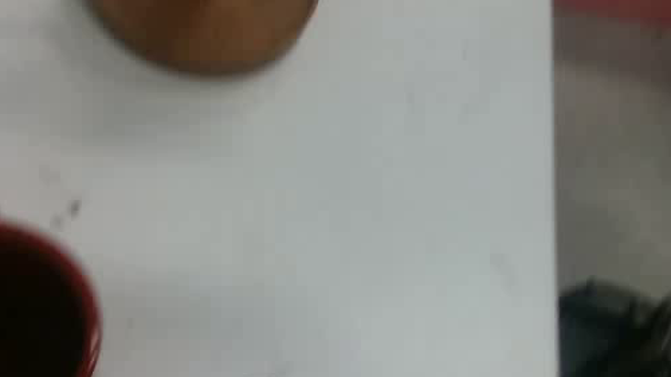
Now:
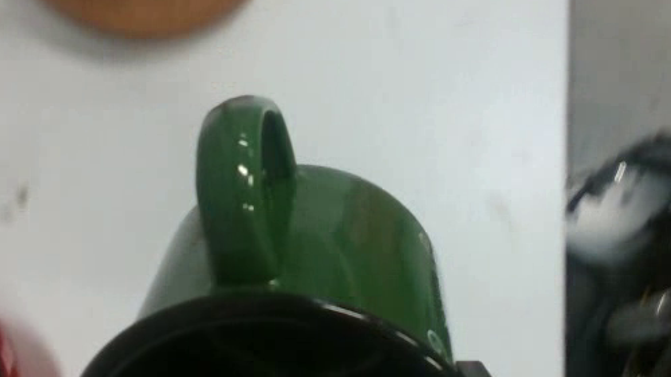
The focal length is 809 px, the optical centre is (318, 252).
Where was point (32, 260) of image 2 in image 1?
hidden
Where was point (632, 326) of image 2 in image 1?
out of view
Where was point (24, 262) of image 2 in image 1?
hidden
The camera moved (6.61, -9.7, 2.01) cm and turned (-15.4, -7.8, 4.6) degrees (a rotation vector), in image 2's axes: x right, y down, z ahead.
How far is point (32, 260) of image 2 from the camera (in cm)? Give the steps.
Match in image 1: hidden, so can't triangulate
Depth by eye ≈ 39.9 cm
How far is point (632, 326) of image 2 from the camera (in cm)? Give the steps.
Match in image 1: out of view, so can't triangulate
Depth by eye ≈ 71.7 cm
